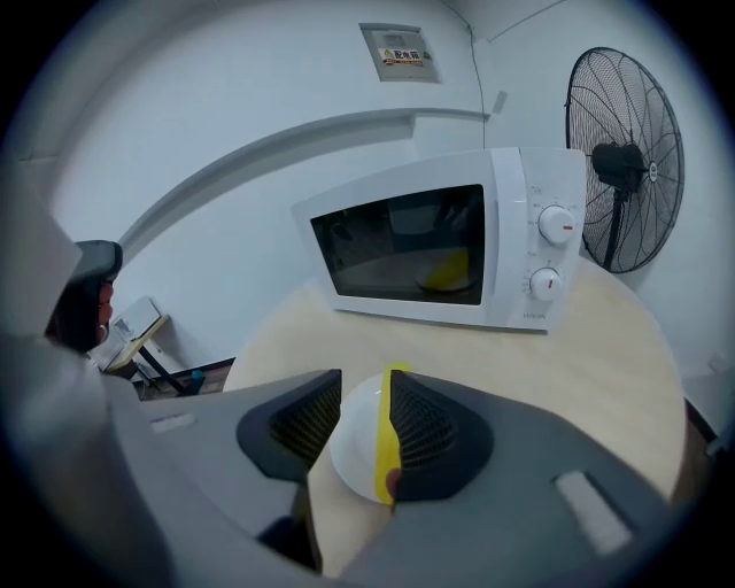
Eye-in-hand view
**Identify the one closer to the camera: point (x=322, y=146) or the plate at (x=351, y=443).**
The plate at (x=351, y=443)

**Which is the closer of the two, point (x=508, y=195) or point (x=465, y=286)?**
Point (x=508, y=195)

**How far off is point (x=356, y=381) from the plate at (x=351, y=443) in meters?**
0.089 meters

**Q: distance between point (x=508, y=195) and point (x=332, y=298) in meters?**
0.353 meters

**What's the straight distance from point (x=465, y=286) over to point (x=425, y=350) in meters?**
0.115 meters

